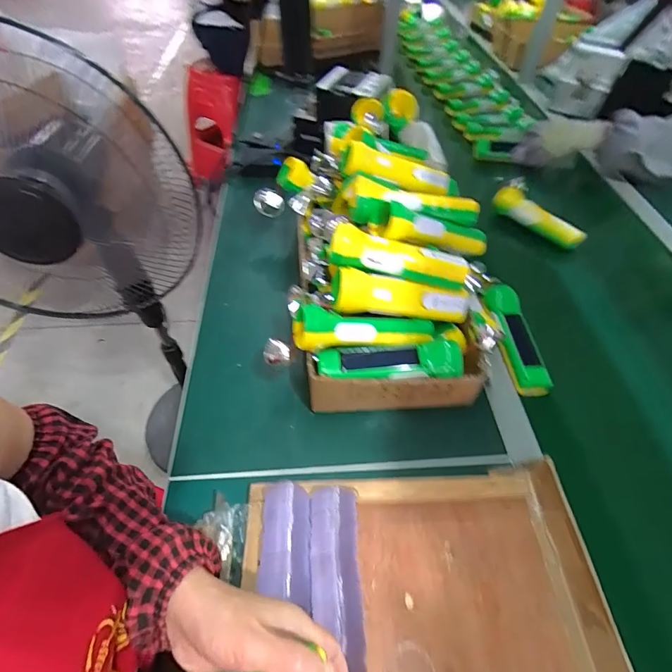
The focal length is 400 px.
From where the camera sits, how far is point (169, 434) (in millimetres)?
1243

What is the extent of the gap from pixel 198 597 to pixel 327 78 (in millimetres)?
936

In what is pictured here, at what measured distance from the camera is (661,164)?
2.680ft

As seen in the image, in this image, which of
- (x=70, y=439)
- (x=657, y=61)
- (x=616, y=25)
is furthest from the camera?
(x=616, y=25)

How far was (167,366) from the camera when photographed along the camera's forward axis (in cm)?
148.7

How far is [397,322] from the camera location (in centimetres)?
47.6

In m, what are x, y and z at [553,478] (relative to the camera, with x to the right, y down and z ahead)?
(0.228, 0.149, 0.422)

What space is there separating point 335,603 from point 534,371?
37.3 centimetres

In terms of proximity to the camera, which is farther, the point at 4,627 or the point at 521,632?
the point at 521,632

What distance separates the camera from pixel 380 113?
2.032ft

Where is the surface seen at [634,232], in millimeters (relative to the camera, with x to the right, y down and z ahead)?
(733, -253, 988)

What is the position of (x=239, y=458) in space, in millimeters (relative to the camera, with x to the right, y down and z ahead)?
(-114, 144, 474)

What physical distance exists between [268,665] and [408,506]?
221mm

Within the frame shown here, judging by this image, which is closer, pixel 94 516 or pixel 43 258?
pixel 94 516

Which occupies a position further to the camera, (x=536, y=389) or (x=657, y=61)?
(x=657, y=61)

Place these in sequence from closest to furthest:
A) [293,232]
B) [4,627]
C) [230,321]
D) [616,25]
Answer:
[4,627] < [230,321] < [293,232] < [616,25]

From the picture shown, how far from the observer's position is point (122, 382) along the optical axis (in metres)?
1.47

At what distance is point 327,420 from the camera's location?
0.51 meters

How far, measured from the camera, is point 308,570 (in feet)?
1.26

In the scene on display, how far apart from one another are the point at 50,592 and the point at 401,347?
0.37m

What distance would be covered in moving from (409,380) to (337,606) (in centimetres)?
22.7

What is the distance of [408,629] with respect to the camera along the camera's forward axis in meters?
0.37

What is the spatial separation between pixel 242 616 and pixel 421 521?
0.724ft
